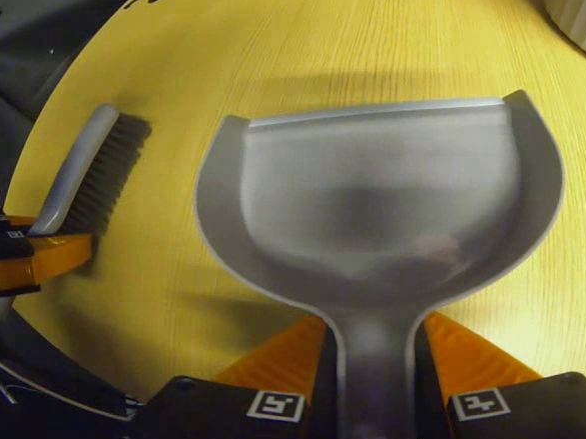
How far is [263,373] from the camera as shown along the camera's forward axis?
0.10 meters

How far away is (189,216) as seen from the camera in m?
0.22

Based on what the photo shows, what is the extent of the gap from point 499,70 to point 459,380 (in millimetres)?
234

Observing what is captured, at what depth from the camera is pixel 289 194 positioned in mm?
184

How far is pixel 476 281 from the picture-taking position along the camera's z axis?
0.397ft

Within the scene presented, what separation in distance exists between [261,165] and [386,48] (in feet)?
0.48

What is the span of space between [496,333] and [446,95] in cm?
17.9

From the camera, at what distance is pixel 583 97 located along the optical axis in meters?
0.15

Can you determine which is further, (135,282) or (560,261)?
(135,282)

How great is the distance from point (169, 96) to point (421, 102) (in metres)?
0.22

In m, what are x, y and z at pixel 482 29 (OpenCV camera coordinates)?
(0.154, -0.182, 0.190)

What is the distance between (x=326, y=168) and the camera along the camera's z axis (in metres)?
0.18

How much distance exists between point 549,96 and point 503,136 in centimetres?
8.4

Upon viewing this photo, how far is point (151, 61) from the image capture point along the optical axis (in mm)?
298

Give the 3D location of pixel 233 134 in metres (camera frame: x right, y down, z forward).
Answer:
(-0.039, -0.059, 0.194)

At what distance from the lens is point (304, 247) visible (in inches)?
6.82

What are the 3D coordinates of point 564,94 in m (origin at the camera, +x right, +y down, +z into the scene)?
(0.198, -0.101, 0.156)

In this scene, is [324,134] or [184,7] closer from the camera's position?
[324,134]

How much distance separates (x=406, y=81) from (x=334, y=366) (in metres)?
0.21

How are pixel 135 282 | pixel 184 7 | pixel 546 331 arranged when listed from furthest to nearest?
pixel 184 7
pixel 135 282
pixel 546 331

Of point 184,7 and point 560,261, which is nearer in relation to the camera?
point 560,261

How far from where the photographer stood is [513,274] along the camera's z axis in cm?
14.5

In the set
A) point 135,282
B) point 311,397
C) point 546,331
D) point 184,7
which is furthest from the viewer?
point 184,7
